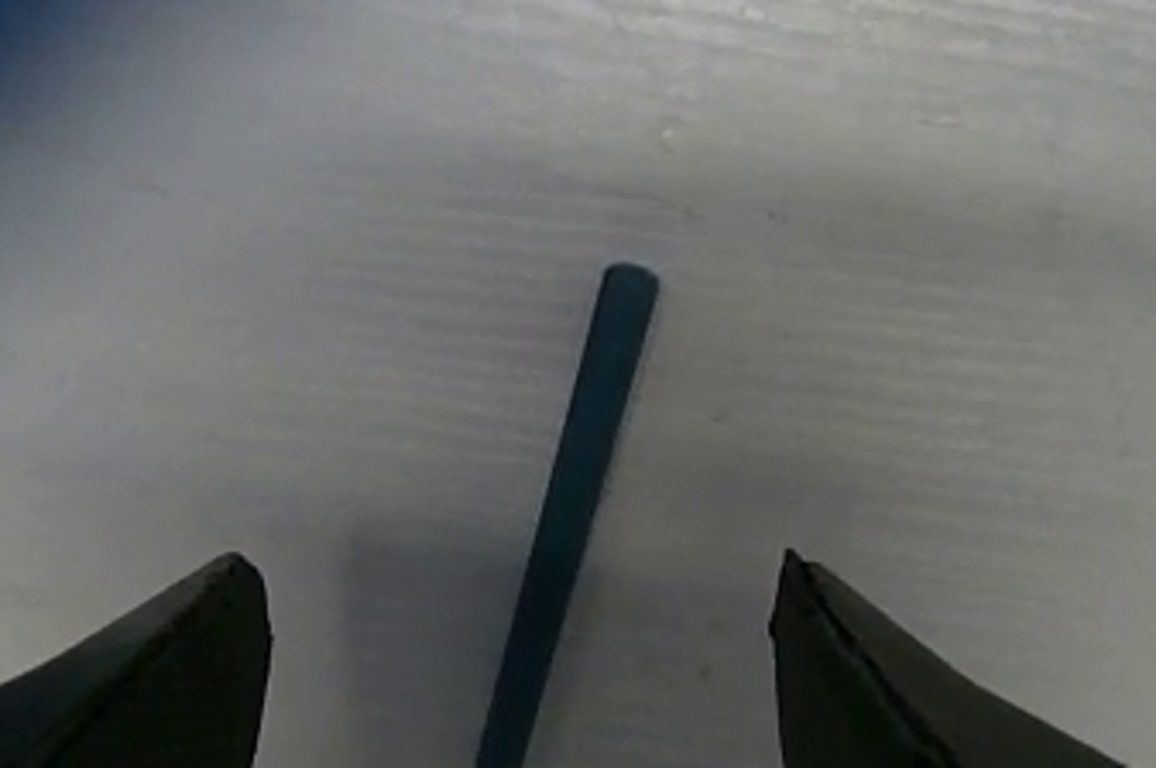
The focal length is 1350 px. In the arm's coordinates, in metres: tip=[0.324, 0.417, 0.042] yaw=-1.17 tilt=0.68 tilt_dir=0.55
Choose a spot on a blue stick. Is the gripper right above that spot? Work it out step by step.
Blue stick: at (626, 303)
Spot straight below the gripper: (551, 534)
Error right in the picture ≈ 0.010 m
Error up in the picture ≈ 0.031 m
Picture right, in the arm's axes = (cos(yaw), sin(yaw)) = (cos(-1.17), sin(-1.17)) = (0.390, -0.921)
Picture up, in the arm's axes = (-sin(yaw), cos(yaw)) = (0.921, 0.390)
Move = error right × picture right + error up × picture up = 0.010 × (0.390, -0.921) + 0.031 × (0.921, 0.390) = (0.032, 0.003) m
New position = tip + move = (0.324, 0.417) + (0.032, 0.003) = (0.356, 0.420) m
Distance to move = √(0.032² + 0.003²) = 0.032 m
Lined up (within 0.02 m)? 0.032 ≥ 0.02, so no
